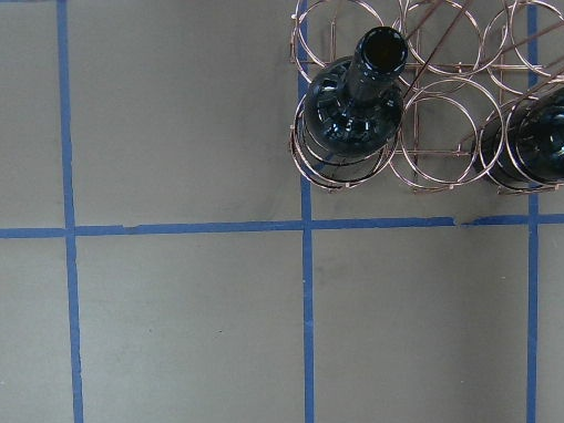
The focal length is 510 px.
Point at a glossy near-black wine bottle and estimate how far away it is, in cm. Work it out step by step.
Pixel: (354, 96)
Opposite edges: (336, 61), (396, 133)
Span in the image = √((396 − 336)² + (133 − 61)²) = 94 px
Real span ≈ 6.6 cm
Depth = focal length × real span / span in the image = 510 × 6.6 / 94 = 35.8 cm
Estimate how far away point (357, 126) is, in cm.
35.4
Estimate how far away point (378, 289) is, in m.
0.54
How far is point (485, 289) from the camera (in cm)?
53.9
